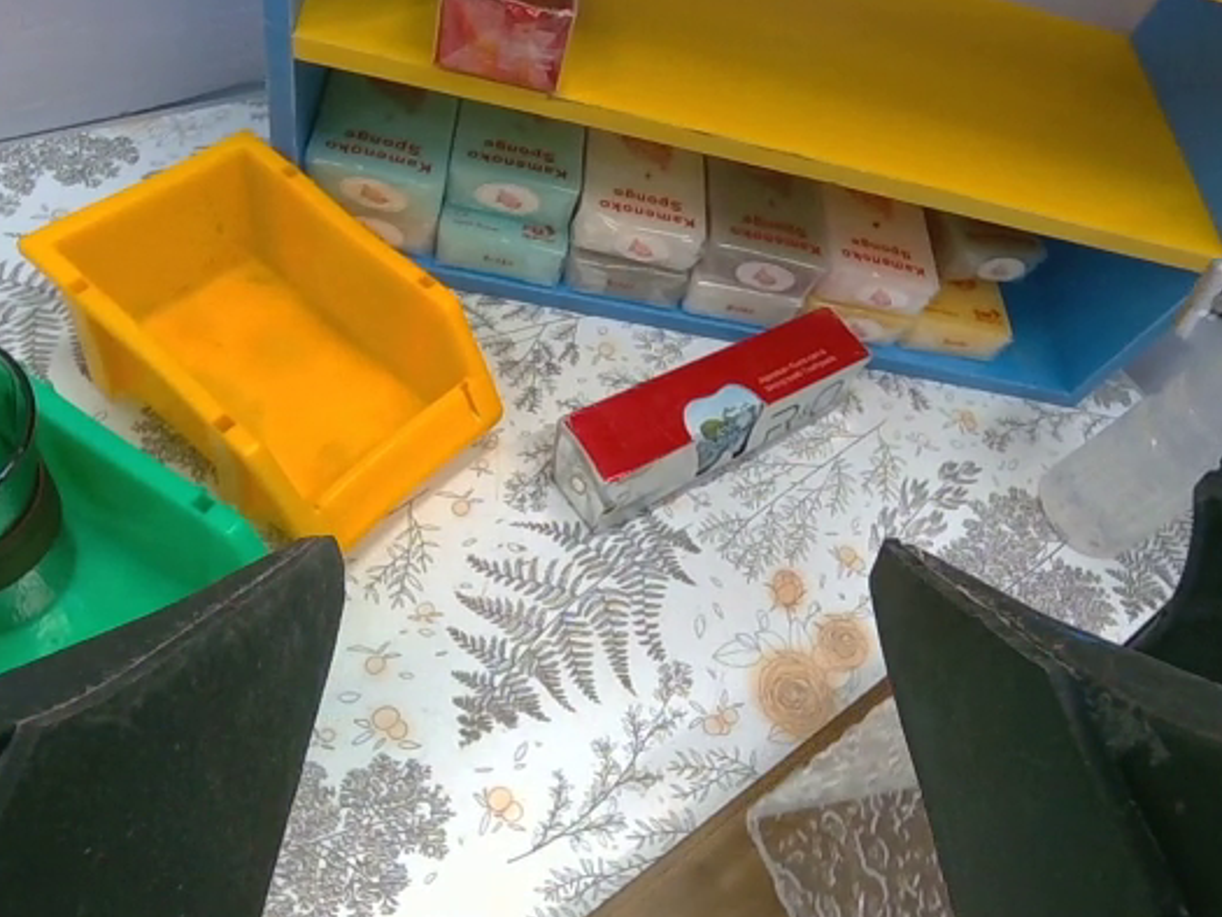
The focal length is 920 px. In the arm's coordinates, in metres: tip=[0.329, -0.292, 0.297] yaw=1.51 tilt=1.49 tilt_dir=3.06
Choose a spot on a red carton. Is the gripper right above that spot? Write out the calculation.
Red carton: pixel (627, 450)
Going straight down, the gripper lands at: (421, 870)
Offset right in the image ≈ 0.069 m
Offset up in the image ≈ 0.182 m
Image right, in the arm's axes = (cos(yaw), sin(yaw)) = (cos(1.51), sin(1.51)) = (0.061, 0.998)
Image up, in the arm's axes = (-sin(yaw), cos(yaw)) = (-0.998, 0.061)
Move = offset right * image right + offset up * image up = 0.069 * (0.061, 0.998) + 0.182 * (-0.998, 0.061) = (-0.177, 0.080) m
Target = tip + move = (0.329, -0.292) + (-0.177, 0.080) = (0.152, -0.212) m
Distance to move = sqrt((-0.177)^2 + 0.080^2) = 0.194 m
Lined up (within 0.02 m)? 0.194 >= 0.02, so no
